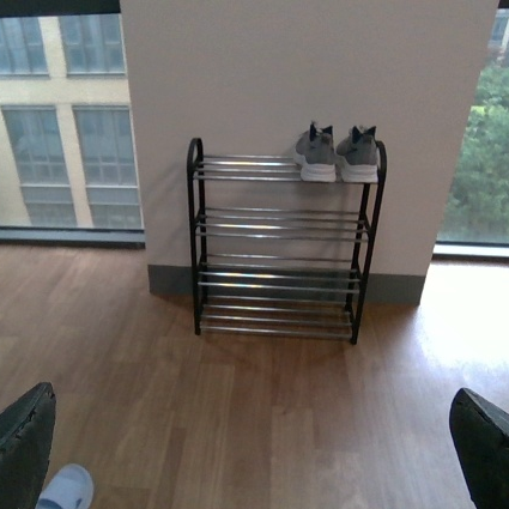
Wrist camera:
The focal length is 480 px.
Find the true width of the sneaker at 356,150. Roughly is fine.
around 94 mm
Work out how far the sneaker at 356,150 is from the camera's viewpoint. Roughly is fine.
around 1145 mm
